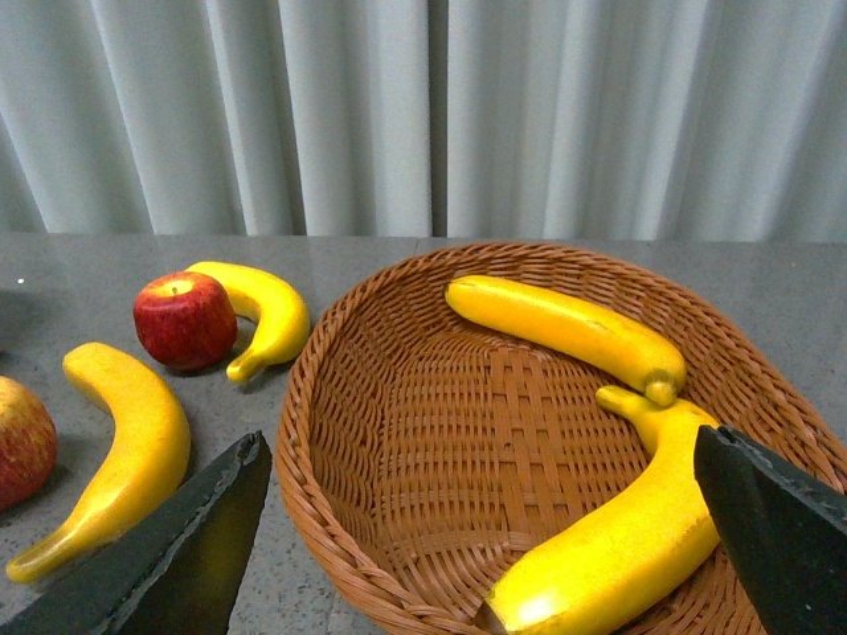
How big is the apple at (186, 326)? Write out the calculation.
True size ~ 7.3 cm
Endpoints: (167, 274), (202, 367)
Size in the image = sqrt((202 - 167)**2 + (367 - 274)**2) = 99 px
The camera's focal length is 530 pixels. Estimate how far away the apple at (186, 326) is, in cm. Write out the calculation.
Distance from the camera = focal length * true size / size in the image = 530 * 7.3 / 99 = 39.1 cm
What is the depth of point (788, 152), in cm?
56.4
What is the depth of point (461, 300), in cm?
39.7
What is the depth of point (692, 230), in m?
0.647
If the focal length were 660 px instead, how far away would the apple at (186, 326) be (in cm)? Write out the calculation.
Distance from the camera = focal length * true size / size in the image = 660 * 7.3 / 99 = 48.7 cm
